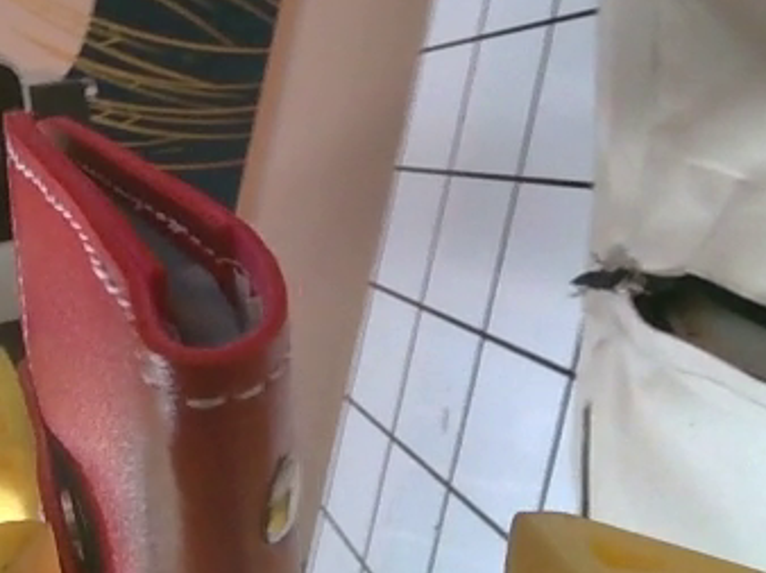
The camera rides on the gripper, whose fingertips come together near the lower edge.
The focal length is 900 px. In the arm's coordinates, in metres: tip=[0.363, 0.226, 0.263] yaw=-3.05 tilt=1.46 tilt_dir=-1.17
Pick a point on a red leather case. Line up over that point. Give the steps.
Red leather case: pixel (168, 433)
Spot straight below the gripper: right of the picture
Offset right in the picture ≈ 0.027 m, after correcting for the viewing angle (in raw pixels, the point is left of the landing spot)
Offset up in the picture ≈ -0.003 m
Picture right, in the arm's axes = (cos(yaw), sin(yaw)) = (cos(-3.05), sin(-3.05)) = (-0.996, -0.091)
Picture up, in the arm's axes = (-sin(yaw), cos(yaw)) = (0.091, -0.996)
Move = offset right · picture right + offset up · picture up = 0.027 · (-0.996, -0.091) + (-0.003) · (0.091, -0.996) = (-0.027, 0.001) m
Goal = tip + move = (0.363, 0.226) + (-0.027, 0.001) = (0.336, 0.227) m
Length of the move = √((-0.027)² + 0.001²) = 0.027 m
Lined up to begin with (within 0.02 m)? 0.027 ≥ 0.02, so no
